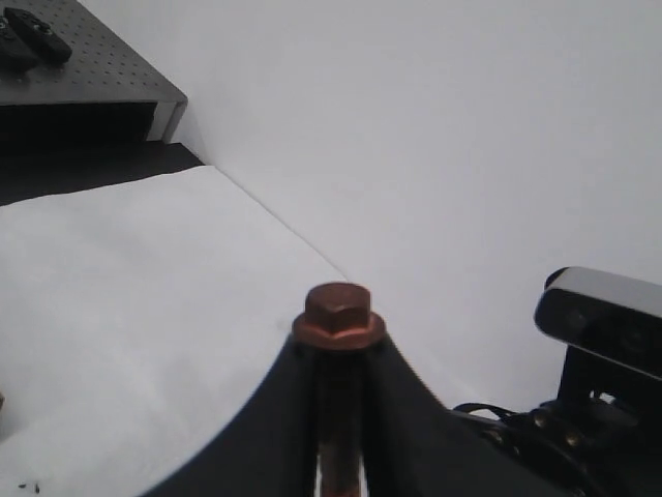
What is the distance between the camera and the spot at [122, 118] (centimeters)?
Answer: 73.8
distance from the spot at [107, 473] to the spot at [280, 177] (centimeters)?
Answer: 49.3
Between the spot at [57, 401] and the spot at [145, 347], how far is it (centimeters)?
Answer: 9.6
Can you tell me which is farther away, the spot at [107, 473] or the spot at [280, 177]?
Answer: spot at [280, 177]
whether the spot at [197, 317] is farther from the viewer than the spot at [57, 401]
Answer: Yes.
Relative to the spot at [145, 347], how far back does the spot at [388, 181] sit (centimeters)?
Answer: 21.3
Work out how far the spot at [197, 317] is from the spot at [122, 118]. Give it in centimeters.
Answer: 35.1
